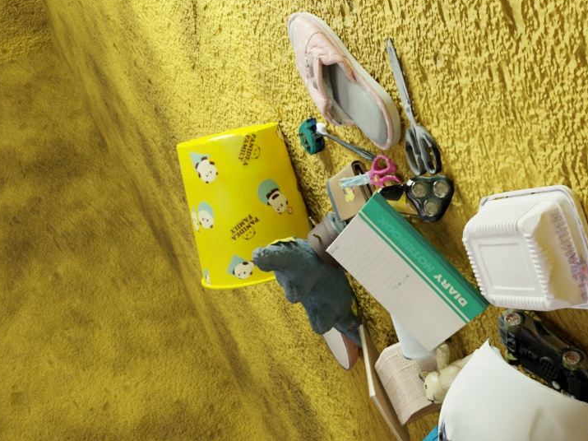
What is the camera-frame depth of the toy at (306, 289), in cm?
127.4
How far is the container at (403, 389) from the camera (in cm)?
119.5
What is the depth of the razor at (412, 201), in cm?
98.7
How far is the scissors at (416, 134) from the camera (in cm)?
94.7
